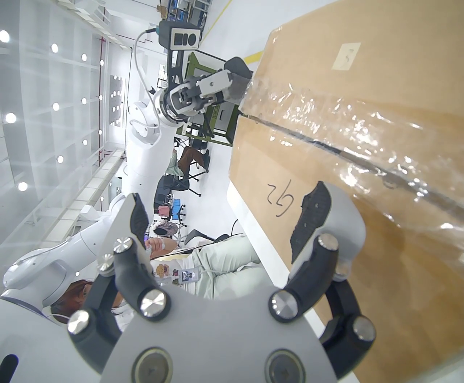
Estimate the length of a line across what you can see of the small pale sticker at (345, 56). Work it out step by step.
Actual size: about 2.2 cm
Opposite edges: (339, 70), (352, 42)
Size in the image = sqrt((352 - 339)^2 + (70 - 42)^2) = 31 px
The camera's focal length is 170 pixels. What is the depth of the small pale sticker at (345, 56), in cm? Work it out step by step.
Distance from the camera = focal length * actual size / size in the image = 170 * 2.2 / 31 = 12.1 cm
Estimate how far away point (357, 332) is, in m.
0.06
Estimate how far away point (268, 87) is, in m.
0.23
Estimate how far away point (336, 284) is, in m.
0.07
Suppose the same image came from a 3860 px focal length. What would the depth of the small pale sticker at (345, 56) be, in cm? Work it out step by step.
Distance from the camera = focal length * actual size / size in the image = 3860 * 2.2 / 31 = 273.9 cm
